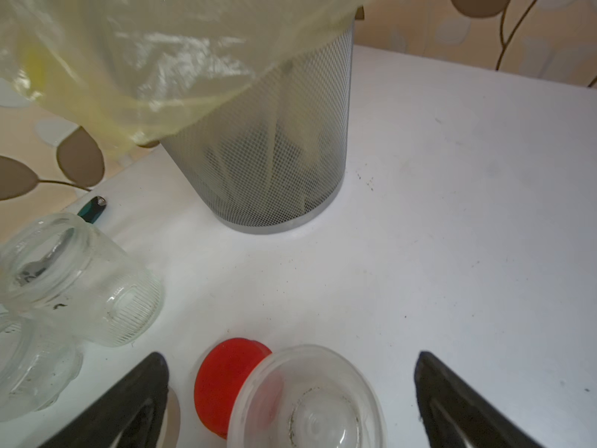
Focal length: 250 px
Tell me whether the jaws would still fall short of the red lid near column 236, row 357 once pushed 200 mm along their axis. No
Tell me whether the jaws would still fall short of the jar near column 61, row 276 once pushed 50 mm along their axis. Yes
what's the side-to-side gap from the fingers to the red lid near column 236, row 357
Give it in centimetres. Left by 4.8 cm
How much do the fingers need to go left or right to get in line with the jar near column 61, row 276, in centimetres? Left by 17.8 cm
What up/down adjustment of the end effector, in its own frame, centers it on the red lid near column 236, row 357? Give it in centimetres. Down by 10.5 cm
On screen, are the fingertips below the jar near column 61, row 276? Yes
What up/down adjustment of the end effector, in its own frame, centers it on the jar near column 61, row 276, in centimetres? Down by 3.3 cm
